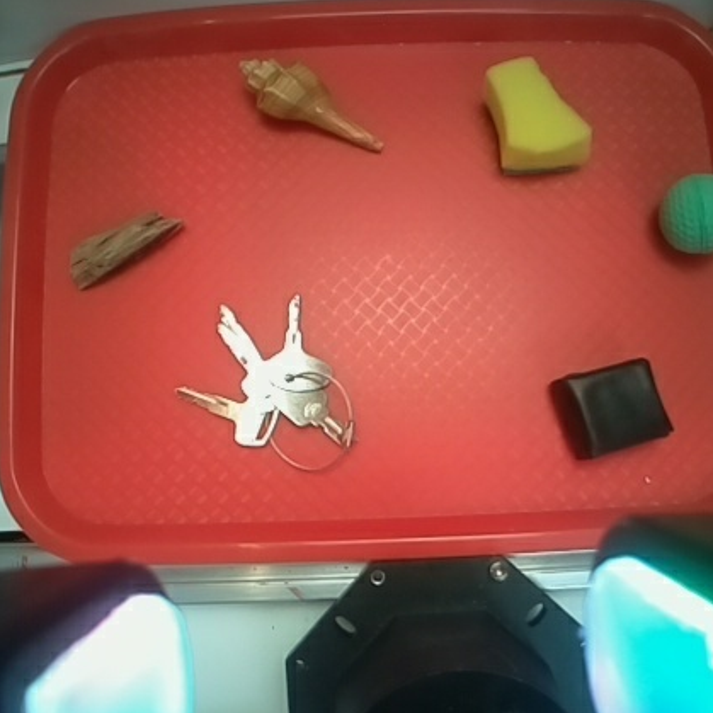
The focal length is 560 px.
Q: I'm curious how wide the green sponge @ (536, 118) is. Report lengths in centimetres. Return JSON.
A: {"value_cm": 4}
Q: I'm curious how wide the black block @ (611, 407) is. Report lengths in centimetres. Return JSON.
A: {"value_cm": 5}
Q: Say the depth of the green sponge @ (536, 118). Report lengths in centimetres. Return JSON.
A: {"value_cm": 28}
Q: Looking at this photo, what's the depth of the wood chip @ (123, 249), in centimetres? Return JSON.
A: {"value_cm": 29}
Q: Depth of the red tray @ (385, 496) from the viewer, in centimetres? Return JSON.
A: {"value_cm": 29}
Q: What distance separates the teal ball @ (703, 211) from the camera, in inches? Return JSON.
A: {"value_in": 11}
